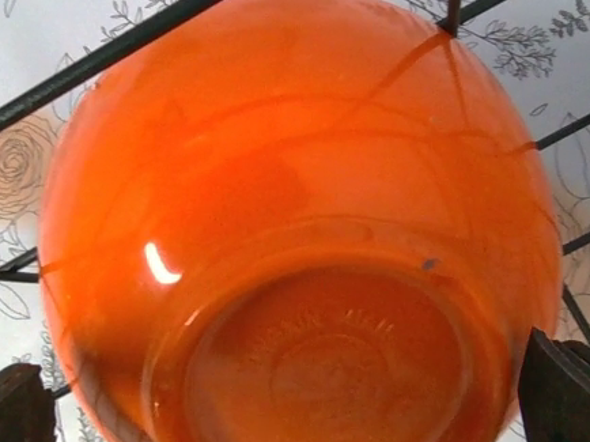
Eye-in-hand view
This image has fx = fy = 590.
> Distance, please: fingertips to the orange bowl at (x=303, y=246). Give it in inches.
Distance is 1.2 in.
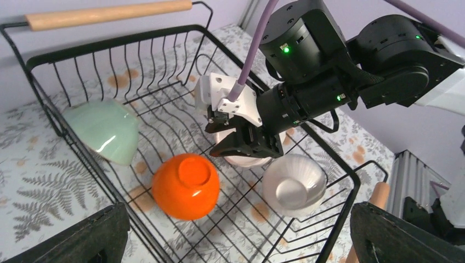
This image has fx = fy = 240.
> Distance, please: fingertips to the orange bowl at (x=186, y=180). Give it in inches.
Distance is 10.9 in.
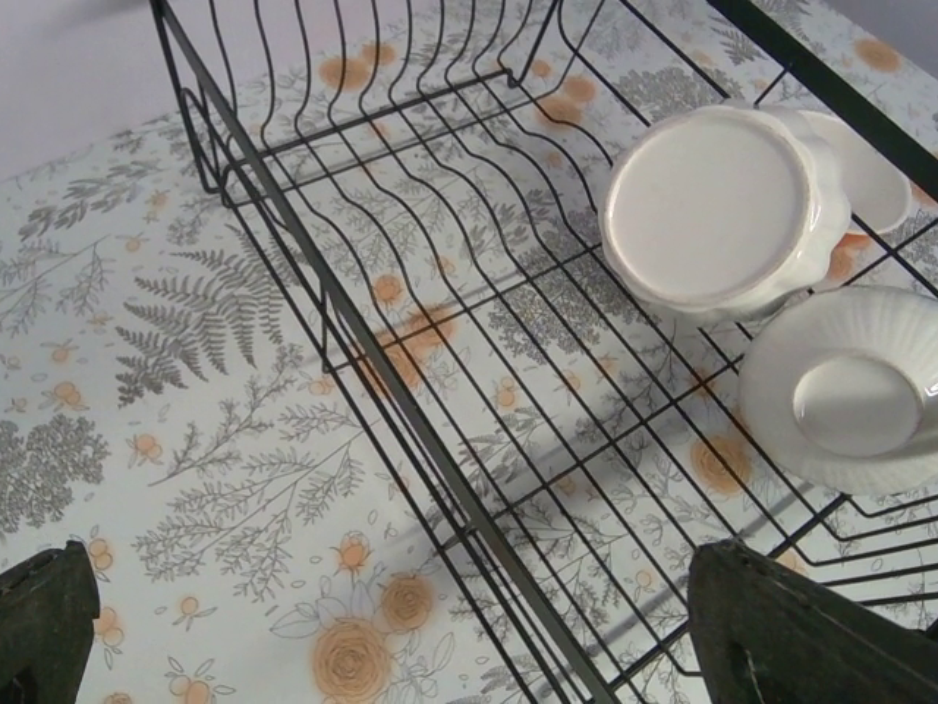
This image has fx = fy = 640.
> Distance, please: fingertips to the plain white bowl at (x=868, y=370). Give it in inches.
Distance is 12.7 in.
